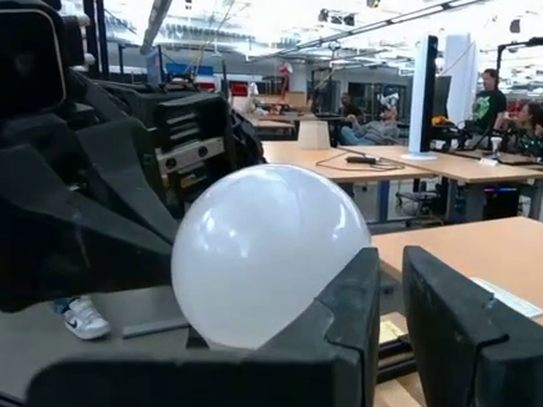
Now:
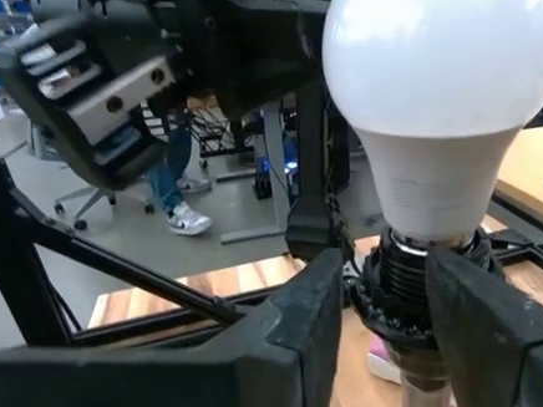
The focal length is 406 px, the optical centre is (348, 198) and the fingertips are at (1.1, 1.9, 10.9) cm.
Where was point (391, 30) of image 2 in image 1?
[231, 247]
